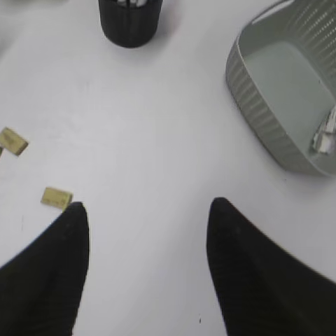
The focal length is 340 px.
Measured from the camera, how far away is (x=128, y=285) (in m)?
0.43

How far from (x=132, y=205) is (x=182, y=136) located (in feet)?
0.37

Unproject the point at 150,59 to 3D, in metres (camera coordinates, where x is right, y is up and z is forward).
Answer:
(-0.023, 0.146, 0.460)

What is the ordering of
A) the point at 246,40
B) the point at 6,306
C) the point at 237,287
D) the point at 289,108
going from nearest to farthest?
the point at 6,306
the point at 237,287
the point at 246,40
the point at 289,108

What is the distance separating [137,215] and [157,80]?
0.595 feet

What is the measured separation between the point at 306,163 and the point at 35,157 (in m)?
0.32

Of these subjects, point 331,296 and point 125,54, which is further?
point 125,54

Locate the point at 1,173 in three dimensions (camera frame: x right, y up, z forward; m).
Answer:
(-0.208, -0.007, 0.423)

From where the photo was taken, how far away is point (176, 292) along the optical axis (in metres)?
0.44

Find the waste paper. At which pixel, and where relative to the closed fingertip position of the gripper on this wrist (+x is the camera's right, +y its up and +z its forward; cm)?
(334, 127), offset (22.3, 7.4, 33.8)

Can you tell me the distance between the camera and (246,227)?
0.324ft

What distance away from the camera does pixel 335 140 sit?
46.6 centimetres

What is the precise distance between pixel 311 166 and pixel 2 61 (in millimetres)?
397

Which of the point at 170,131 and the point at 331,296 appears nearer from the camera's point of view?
the point at 331,296

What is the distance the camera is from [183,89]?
0.46 meters

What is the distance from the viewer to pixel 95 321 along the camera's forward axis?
422 mm

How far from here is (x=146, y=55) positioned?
46.0 cm

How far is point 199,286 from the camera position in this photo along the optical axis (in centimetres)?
44.1
